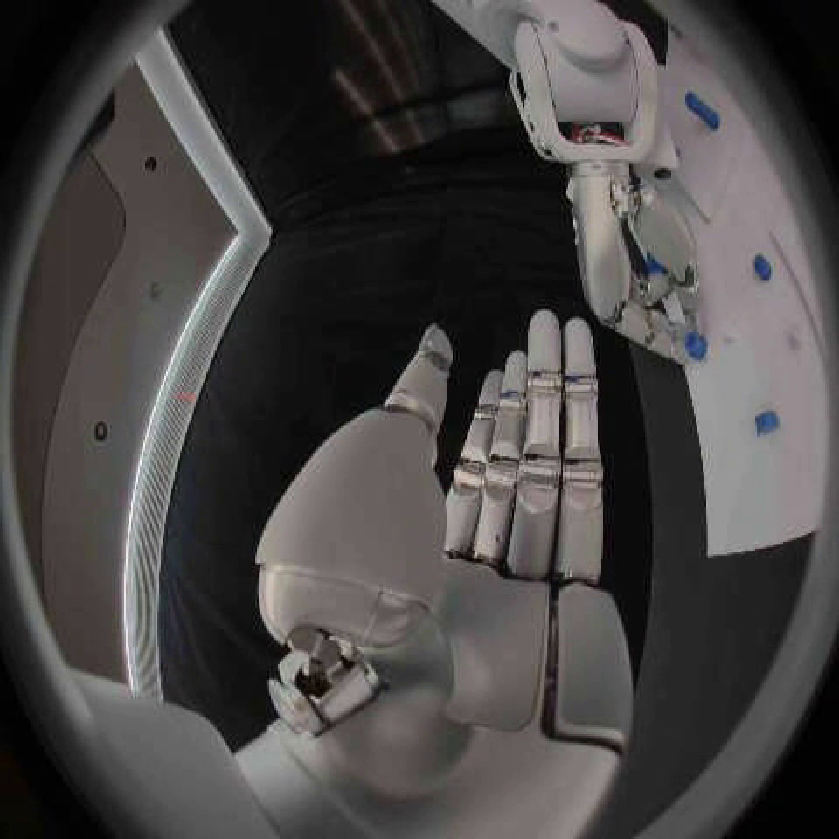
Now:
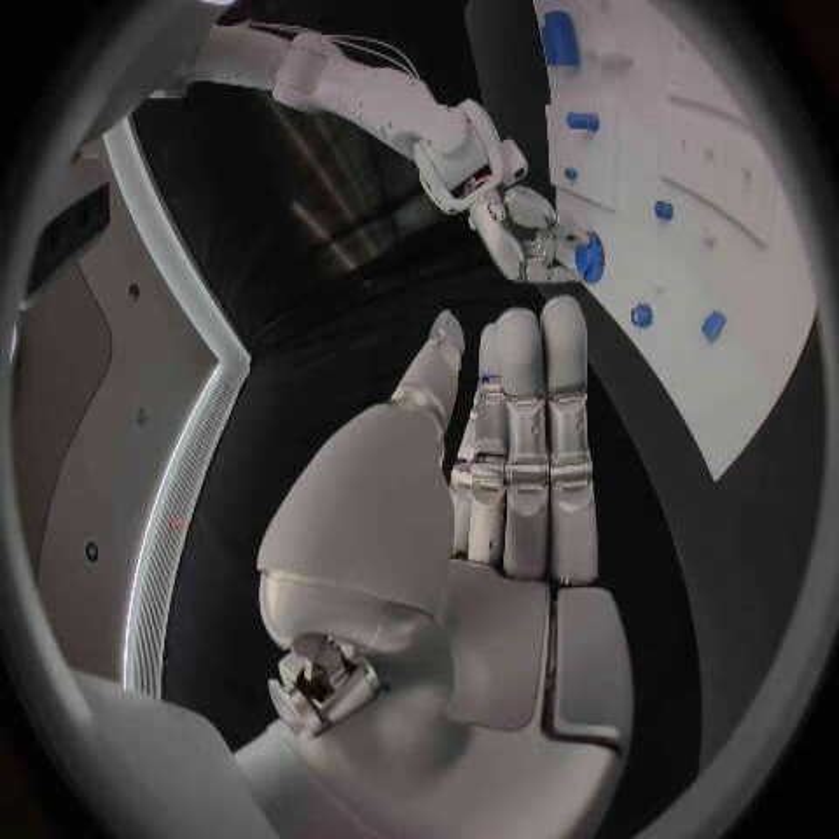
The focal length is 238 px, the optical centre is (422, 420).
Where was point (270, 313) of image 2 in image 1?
[296, 186]
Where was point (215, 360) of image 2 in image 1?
[234, 232]
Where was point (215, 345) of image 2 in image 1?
[235, 216]
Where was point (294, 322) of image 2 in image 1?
[322, 197]
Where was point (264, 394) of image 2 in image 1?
[286, 266]
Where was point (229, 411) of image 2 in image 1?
[245, 286]
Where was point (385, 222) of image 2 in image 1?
[438, 110]
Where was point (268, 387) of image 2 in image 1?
[290, 260]
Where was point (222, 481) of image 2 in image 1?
[235, 355]
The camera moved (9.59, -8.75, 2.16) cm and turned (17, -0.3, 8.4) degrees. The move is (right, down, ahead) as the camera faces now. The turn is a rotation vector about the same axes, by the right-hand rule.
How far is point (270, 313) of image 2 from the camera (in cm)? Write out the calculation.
Match in image 1: (296, 186)
Lens distortion: too large to triangulate
Estimated depth ≈ 117.7 cm
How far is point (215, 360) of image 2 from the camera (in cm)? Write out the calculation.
Match in image 1: (234, 232)
Lens distortion: too large to triangulate
Estimated depth ≈ 108.2 cm
